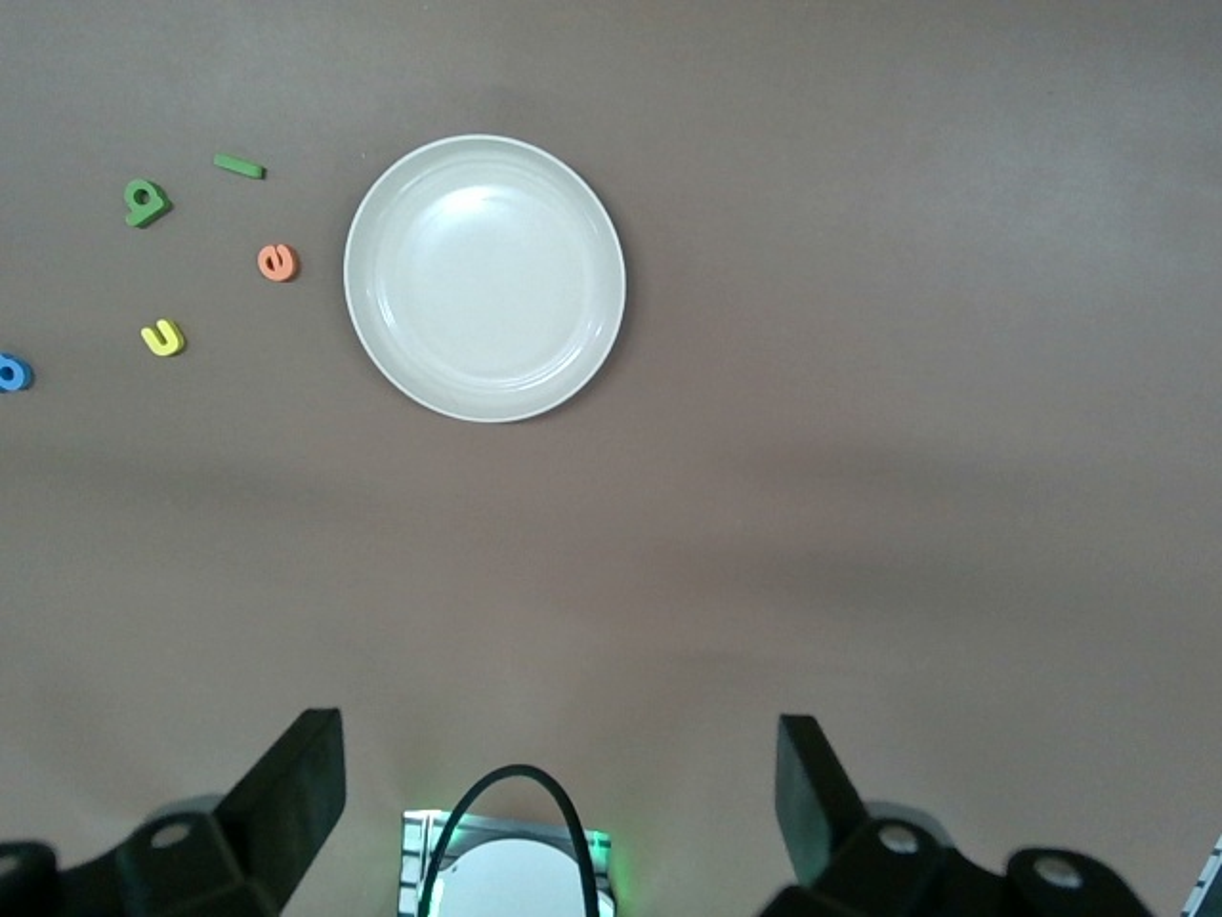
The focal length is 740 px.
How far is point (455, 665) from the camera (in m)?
0.644
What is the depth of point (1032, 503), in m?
0.596
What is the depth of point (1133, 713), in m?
0.655
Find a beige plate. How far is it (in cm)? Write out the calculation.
Pixel: (485, 279)
Edges: (344, 251), (625, 307)
Apparent size = √((625 - 344)² + (307 - 251)²) = 287 px
Physical size ≈ 20.1 cm
Depth = focal length · physical size / apparent size = 740 · 20.1 / 287 = 51.8 cm
